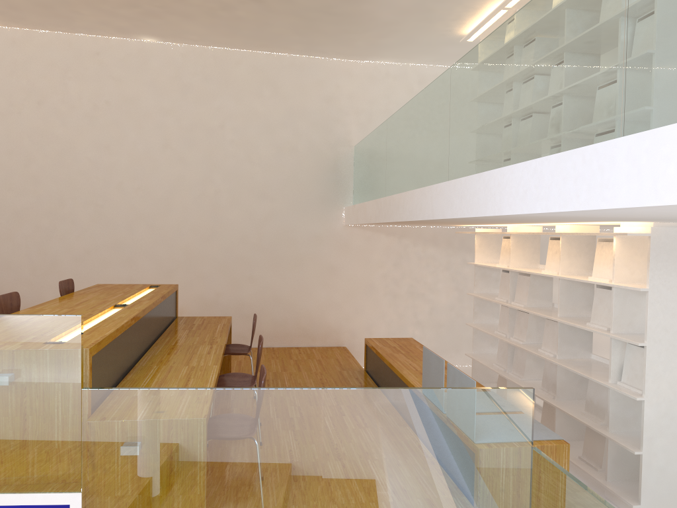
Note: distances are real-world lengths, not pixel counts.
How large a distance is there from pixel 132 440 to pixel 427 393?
4.29 ft

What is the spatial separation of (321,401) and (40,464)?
1.24 m

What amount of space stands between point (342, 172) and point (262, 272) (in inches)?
62.8

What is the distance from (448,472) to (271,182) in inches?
203

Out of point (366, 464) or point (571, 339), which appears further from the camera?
point (571, 339)

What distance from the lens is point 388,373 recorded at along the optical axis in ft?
17.0

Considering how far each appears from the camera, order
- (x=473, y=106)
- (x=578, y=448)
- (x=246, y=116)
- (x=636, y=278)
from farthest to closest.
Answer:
(x=246, y=116) → (x=578, y=448) → (x=636, y=278) → (x=473, y=106)

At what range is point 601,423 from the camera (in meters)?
4.02

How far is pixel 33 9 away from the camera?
6234mm

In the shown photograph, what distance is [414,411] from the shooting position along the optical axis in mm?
2624

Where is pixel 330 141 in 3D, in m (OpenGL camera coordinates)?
(-0.10, 1.41, -7.36)

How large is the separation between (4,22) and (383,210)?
495 cm

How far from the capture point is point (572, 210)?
83.1 inches

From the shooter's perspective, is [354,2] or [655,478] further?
[354,2]

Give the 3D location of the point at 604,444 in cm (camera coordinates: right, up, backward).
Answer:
(184, -131, -405)

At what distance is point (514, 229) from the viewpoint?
5402 millimetres

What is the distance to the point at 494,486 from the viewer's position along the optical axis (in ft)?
8.73

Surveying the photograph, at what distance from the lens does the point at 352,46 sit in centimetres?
681

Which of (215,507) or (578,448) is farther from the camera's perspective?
(578,448)

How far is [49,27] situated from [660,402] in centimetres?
706

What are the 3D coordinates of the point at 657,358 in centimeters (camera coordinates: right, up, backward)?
(192, -63, -352)

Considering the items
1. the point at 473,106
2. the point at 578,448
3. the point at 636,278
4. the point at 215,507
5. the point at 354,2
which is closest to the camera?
the point at 215,507

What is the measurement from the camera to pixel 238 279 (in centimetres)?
726
